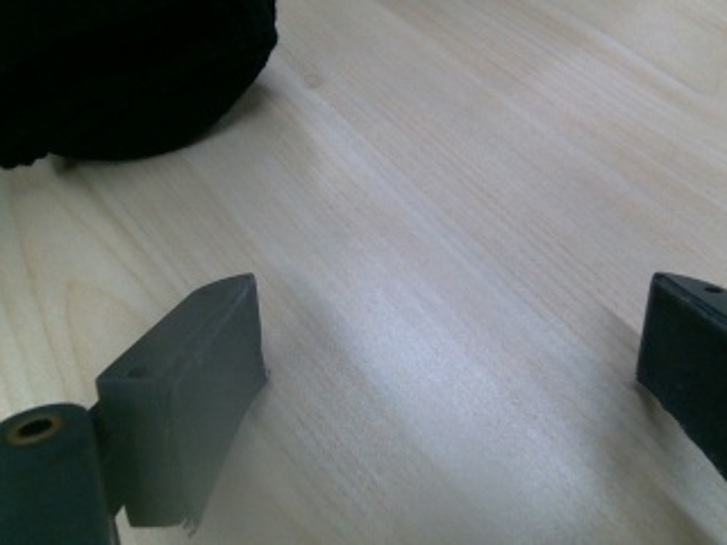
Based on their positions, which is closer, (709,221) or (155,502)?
(155,502)

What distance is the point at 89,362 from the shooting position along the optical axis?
11.4 cm

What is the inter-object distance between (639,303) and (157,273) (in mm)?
113

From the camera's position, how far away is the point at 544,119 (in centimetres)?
13.4

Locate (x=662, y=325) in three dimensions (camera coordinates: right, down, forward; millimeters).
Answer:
(50, 9, 79)

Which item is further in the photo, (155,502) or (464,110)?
(464,110)

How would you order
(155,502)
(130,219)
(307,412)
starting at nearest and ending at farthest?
(155,502) → (307,412) → (130,219)

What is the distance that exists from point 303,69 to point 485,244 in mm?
80

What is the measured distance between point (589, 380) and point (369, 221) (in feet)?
0.207

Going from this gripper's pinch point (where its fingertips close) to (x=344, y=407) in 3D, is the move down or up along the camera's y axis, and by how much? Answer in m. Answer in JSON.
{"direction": "down", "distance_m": 0.020}

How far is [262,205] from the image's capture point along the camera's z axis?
0.424 ft

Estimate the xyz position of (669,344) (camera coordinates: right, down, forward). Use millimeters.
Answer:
(51, 12, 78)

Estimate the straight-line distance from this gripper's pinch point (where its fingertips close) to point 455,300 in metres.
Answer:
0.003

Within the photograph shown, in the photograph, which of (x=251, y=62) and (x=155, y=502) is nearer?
(x=155, y=502)

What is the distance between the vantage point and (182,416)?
6.4 cm

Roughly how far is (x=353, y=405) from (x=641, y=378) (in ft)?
0.197

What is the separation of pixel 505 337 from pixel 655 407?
3.3cm

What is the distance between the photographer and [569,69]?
142mm

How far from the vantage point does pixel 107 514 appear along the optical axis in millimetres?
49

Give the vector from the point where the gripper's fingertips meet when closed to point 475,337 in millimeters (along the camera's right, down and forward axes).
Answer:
(6, 6, -4)

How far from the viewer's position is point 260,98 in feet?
0.483

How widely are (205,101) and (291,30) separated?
4.5 centimetres

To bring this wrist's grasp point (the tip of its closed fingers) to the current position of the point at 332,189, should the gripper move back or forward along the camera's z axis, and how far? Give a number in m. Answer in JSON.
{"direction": "forward", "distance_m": 0.018}

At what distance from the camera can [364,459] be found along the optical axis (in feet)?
0.322

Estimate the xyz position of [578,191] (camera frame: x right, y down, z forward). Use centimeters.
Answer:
(5.5, -2.1, 12.2)

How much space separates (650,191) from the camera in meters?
0.120

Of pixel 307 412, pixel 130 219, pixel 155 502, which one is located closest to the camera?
pixel 155 502
